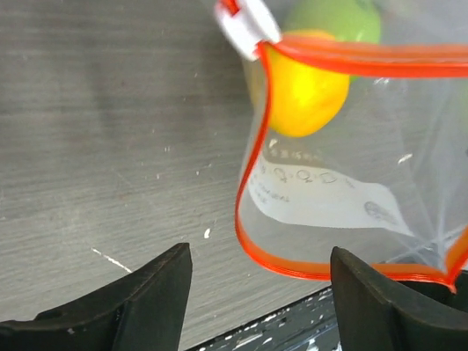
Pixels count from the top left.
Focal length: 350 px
Determine whether the gripper is lined up with the yellow fruit to a tolerance of 0.02 m.
Answer:
no
Compute the distance along the gripper's forward axis from the finger tips to the yellow fruit.
Answer:
~0.115 m
